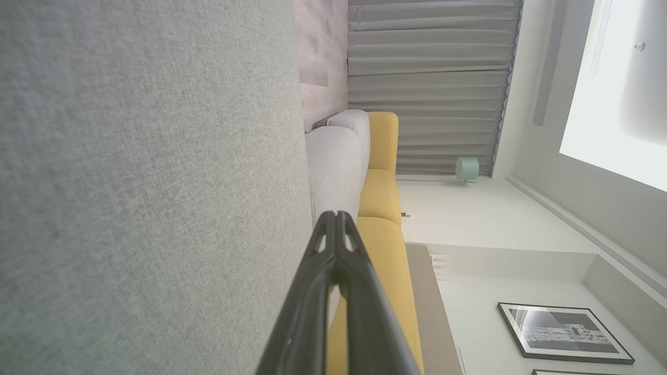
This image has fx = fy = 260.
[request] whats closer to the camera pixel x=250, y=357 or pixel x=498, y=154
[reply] pixel x=250, y=357
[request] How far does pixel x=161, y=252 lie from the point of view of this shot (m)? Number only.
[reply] 0.13
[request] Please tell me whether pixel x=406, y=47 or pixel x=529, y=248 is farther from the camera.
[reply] pixel x=406, y=47
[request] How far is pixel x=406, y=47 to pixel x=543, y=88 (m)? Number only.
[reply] 1.58
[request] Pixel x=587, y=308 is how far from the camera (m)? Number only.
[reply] 1.57
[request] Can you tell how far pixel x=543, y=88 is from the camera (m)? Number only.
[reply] 2.67
